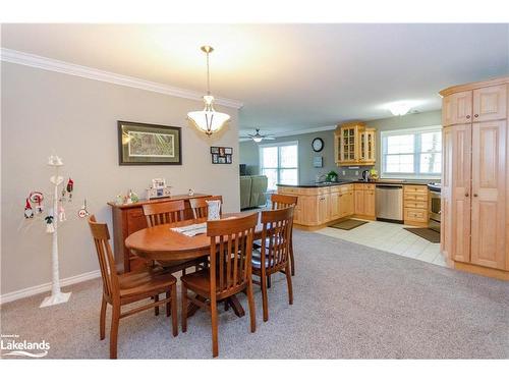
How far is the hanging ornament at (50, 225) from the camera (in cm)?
257.4
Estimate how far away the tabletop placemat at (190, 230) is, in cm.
232.2
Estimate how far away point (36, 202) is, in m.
2.627
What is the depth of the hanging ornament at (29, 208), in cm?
256.2
